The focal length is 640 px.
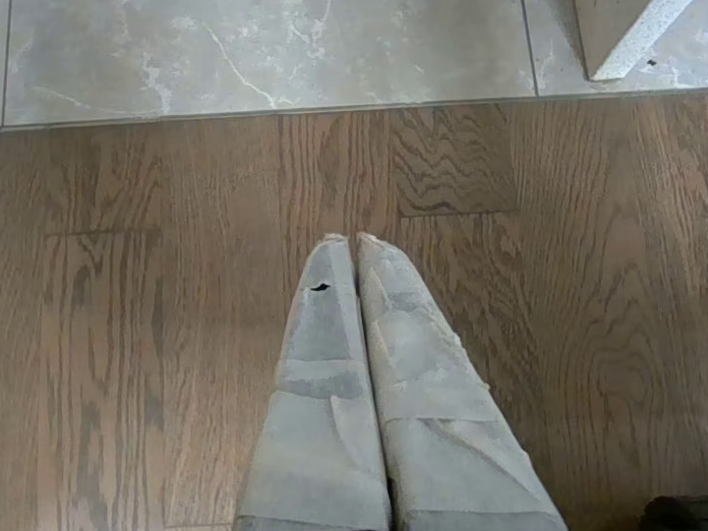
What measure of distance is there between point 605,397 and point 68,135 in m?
0.644

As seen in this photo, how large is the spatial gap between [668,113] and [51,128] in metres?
0.696

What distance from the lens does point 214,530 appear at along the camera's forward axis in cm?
60.5

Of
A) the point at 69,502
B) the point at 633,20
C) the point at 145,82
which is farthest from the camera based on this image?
the point at 145,82

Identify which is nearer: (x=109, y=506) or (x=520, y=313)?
(x=109, y=506)

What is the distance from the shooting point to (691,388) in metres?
0.684

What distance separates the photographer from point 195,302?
2.178ft

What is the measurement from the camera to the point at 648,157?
744 mm

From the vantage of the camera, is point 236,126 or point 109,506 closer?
point 109,506

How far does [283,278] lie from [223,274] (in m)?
0.064

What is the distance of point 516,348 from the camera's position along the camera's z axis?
0.681 m

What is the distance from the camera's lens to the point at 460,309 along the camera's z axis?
2.247ft

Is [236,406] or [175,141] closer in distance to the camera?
[236,406]

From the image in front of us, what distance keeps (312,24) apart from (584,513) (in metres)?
0.608

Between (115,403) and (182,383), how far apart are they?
71 mm

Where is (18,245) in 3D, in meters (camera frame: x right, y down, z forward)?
(-0.364, -0.022, 0.663)

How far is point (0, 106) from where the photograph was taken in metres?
0.703

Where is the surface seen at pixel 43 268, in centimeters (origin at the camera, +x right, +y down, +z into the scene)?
(-33.4, 0.4, 65.9)

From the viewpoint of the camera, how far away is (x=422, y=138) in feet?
2.399

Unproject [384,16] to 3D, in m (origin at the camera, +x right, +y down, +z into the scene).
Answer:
(0.034, -0.292, 0.768)

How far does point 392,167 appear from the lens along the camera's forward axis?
72.0 centimetres

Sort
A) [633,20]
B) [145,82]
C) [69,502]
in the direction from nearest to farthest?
[69,502], [633,20], [145,82]

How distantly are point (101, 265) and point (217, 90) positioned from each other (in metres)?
0.238
